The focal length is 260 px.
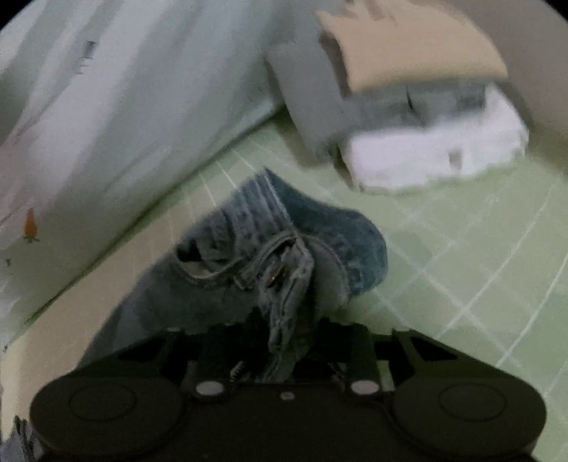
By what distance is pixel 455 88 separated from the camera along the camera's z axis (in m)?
0.192

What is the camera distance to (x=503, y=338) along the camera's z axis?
0.420ft

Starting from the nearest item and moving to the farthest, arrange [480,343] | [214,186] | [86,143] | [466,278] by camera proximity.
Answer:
[480,343] → [466,278] → [86,143] → [214,186]

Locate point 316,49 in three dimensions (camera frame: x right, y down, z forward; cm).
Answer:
(3.6, -25.9, 28.0)

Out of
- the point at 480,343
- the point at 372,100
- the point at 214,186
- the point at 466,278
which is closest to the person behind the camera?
the point at 480,343

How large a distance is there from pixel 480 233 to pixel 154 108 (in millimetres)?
422

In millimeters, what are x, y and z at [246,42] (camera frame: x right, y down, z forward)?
(-64, -304, 307)

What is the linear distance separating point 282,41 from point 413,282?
39.7 centimetres

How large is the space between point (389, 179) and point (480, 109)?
141 millimetres

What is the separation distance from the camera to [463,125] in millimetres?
204

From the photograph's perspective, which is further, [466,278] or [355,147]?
[355,147]

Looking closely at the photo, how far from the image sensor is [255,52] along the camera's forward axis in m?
0.326

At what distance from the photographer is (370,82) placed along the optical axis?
0.656 ft

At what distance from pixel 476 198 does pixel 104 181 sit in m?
0.486

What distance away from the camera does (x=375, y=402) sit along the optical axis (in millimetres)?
50

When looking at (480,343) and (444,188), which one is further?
(444,188)

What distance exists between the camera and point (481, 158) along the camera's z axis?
0.633 ft

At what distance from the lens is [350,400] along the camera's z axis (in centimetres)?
5.1

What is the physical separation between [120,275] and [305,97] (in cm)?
35.6

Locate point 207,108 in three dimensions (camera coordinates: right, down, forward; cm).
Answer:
(-12.8, -21.1, 35.6)

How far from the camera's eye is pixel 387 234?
22.5 cm

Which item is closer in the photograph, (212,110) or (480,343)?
(480,343)

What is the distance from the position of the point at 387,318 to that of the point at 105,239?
45.6 cm
